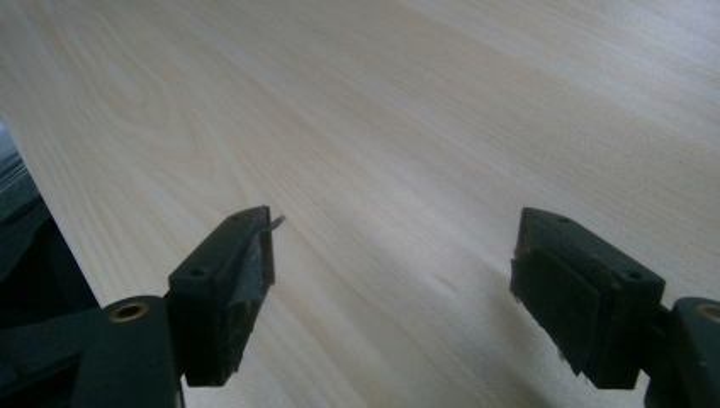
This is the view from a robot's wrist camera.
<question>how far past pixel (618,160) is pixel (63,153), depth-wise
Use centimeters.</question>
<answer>5 centimetres</answer>
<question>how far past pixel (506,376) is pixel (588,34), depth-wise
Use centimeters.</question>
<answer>5 centimetres</answer>
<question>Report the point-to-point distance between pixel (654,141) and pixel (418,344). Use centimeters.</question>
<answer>11 centimetres</answer>
